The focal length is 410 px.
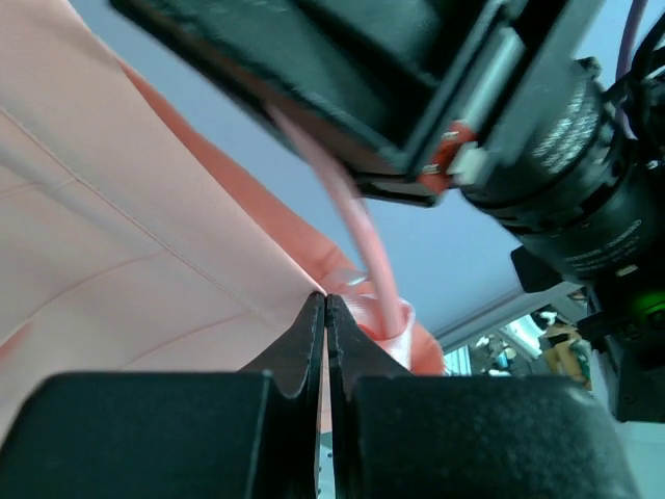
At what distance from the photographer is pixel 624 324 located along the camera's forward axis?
0.167 meters

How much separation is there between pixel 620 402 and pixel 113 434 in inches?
8.54

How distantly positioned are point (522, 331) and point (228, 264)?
1.305 m

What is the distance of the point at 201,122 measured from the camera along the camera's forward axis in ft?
1.604

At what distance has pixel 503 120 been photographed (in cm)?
10.0

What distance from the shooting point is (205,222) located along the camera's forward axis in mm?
160

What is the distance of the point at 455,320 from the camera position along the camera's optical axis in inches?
26.41

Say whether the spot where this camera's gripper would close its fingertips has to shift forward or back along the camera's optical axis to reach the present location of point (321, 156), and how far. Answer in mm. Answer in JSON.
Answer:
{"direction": "back", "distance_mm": 30}

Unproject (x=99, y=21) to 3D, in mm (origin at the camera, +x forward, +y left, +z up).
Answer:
(423, 248, 245)

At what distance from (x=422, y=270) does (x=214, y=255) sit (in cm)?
47.7

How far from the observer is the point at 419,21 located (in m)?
0.100

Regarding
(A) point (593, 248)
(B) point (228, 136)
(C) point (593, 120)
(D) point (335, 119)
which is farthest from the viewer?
(B) point (228, 136)

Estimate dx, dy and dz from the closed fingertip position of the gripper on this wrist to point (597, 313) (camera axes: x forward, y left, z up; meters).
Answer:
(0.026, -0.117, -0.007)

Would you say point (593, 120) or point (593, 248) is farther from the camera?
point (593, 248)

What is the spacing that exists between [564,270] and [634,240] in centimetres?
3.0

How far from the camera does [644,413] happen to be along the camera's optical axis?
7.10 inches

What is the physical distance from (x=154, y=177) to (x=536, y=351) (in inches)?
54.62

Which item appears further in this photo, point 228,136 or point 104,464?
point 228,136

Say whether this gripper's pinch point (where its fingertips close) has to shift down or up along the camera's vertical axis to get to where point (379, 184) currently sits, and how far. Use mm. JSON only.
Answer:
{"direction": "up", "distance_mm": 41}

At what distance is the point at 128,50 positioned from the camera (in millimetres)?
438

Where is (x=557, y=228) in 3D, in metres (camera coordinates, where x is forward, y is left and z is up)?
(0.151, -0.084, 0.009)

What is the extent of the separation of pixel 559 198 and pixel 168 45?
12.8cm

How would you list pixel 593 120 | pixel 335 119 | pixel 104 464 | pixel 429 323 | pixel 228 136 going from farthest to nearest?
pixel 429 323, pixel 228 136, pixel 593 120, pixel 335 119, pixel 104 464

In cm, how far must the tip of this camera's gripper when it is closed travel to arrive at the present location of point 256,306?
4.1

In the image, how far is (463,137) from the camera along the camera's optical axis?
101mm

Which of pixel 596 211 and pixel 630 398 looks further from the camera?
pixel 630 398

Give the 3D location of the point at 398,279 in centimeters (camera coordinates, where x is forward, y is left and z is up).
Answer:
(62.1, -9.9, -4.0)
